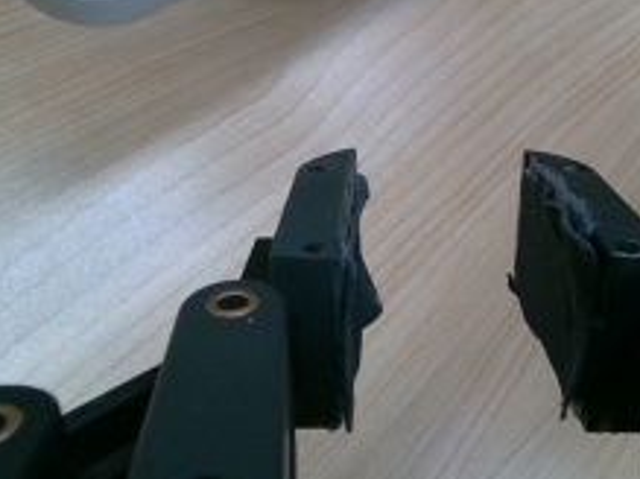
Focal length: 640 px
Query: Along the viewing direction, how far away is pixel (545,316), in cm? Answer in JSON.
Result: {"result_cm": 9.4}
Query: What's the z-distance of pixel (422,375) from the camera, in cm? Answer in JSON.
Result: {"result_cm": 18.9}
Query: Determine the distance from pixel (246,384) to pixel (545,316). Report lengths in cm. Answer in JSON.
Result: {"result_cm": 5.2}
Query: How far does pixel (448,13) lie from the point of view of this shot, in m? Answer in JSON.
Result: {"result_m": 0.237}
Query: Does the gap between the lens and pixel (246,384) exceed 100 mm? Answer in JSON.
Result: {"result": false}
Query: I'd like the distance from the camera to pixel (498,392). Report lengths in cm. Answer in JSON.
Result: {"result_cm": 19.5}
